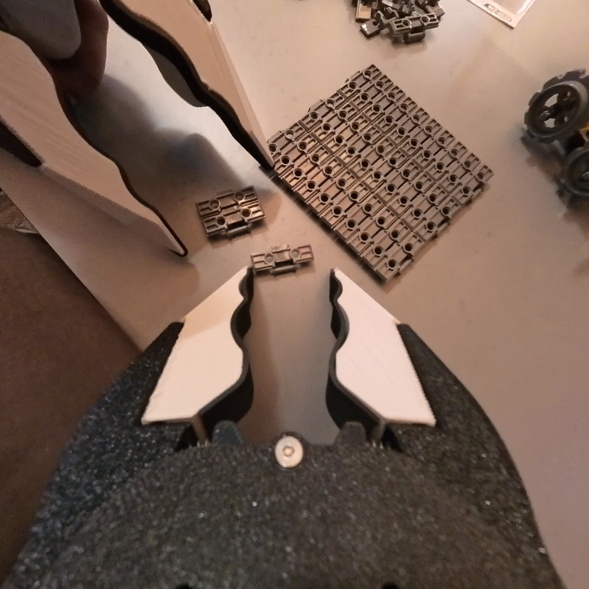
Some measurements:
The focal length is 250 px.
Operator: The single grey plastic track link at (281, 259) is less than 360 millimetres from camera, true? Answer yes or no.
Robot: Yes
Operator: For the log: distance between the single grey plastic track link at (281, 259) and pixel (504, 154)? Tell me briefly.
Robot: approx 186 millimetres
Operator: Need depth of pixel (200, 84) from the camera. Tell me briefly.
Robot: It's 115 millimetres away.
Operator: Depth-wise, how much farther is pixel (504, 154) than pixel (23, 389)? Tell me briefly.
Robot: 74 millimetres more distance.
